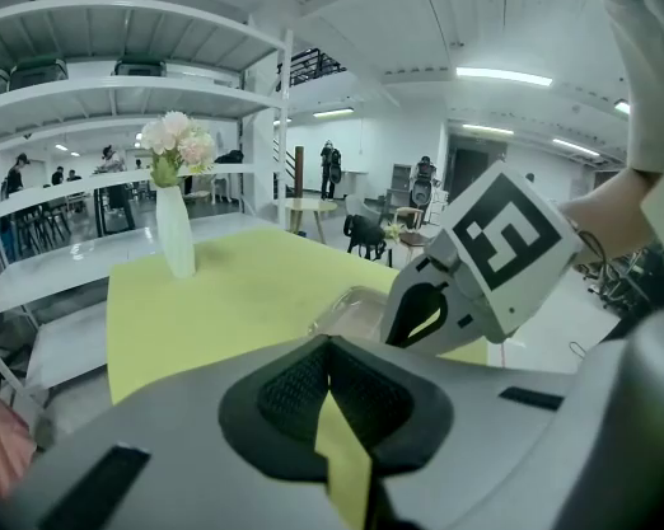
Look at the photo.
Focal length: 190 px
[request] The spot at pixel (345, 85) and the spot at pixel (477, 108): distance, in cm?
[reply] 306.6 centimetres.
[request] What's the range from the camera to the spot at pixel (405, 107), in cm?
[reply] 333.2 centimetres.
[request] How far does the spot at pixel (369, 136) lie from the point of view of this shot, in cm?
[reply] 397.9 centimetres.
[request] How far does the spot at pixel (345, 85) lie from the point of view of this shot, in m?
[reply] 2.951 metres.
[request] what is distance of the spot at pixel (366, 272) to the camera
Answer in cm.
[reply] 51.2 centimetres.
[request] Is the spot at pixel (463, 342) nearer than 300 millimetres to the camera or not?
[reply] Yes.
